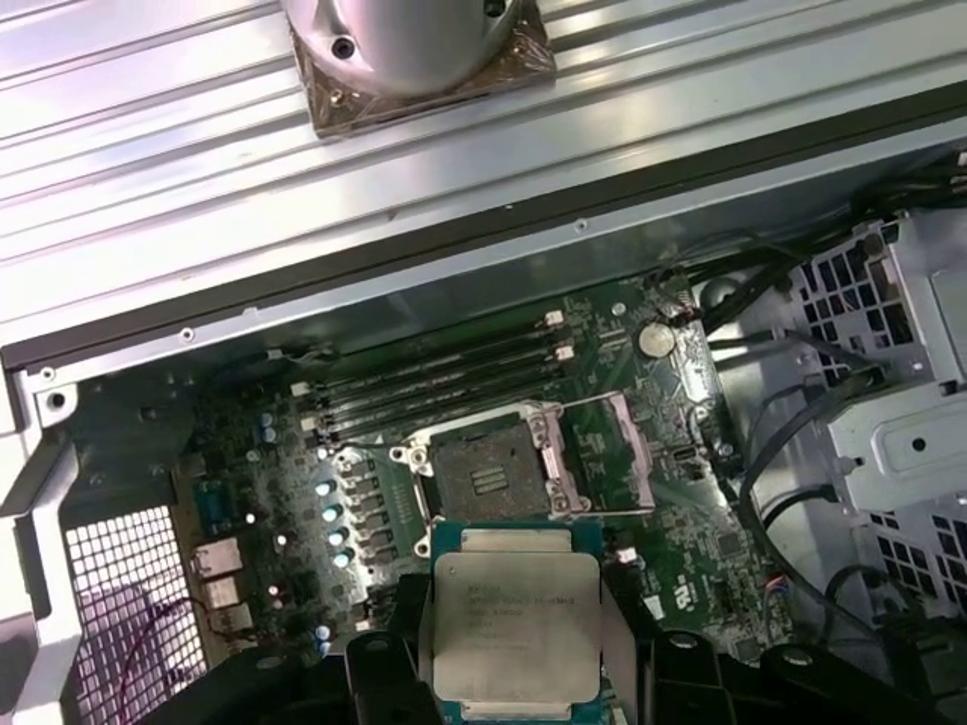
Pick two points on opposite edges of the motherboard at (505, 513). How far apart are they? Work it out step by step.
Actual size ≈ 30.1 cm
Edges: (204, 586), (739, 458)
Size in pixels = √((739 - 204)² + (586 - 458)²) = 550 px
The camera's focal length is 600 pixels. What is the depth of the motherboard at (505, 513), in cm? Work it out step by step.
Depth = focal length × actual size / size in pixels = 600 × 30.1 / 550 = 32.8 cm
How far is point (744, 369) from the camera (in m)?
0.36
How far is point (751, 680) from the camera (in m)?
0.11
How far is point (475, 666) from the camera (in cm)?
15.3
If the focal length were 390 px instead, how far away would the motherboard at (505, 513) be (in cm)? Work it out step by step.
Depth = focal length × actual size / size in pixels = 390 × 30.1 / 550 = 21.3 cm
